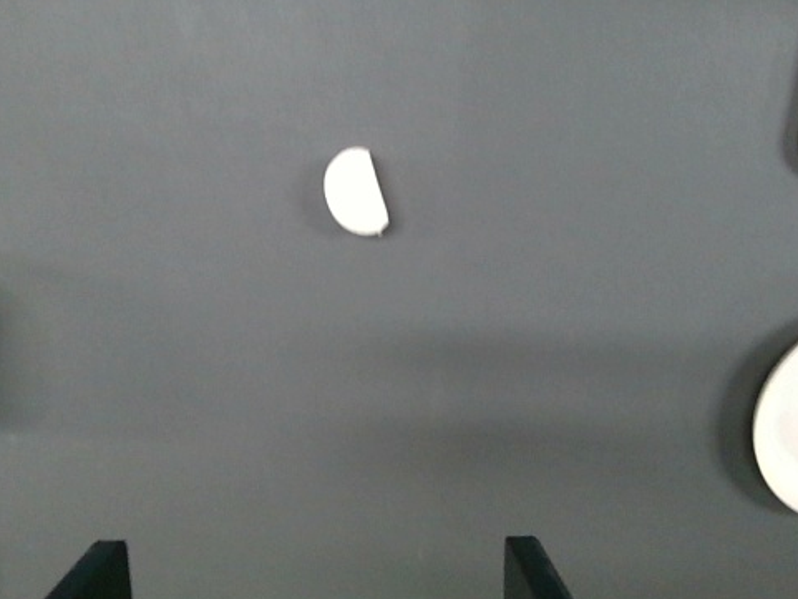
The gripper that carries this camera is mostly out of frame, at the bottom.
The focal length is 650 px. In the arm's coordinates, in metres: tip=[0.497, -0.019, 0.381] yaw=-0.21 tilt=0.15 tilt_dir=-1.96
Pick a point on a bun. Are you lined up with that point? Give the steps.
Bun: at (357, 191)
Where the gripper would land: (360, 302)
Offset right in the picture ≈ 0.000 m
Offset up in the picture ≈ 0.091 m
Picture right, in the arm's axes = (cos(yaw), sin(yaw)) = (cos(-0.21), sin(-0.21)) = (0.978, -0.208)
Picture up, in the arm's axes = (-sin(yaw), cos(yaw)) = (0.208, 0.978)
Move = offset right × picture right + offset up × picture up = 0.000 × (0.978, -0.208) + 0.091 × (0.208, 0.978) = (0.019, 0.089) m
Target = tip + move = (0.497, -0.019) + (0.019, 0.089) = (0.516, 0.070) m
Length of the move = √(0.019² + 0.089²) = 0.091 m
Lined up (within 0.02 m)? 0.091 ≥ 0.02, so no
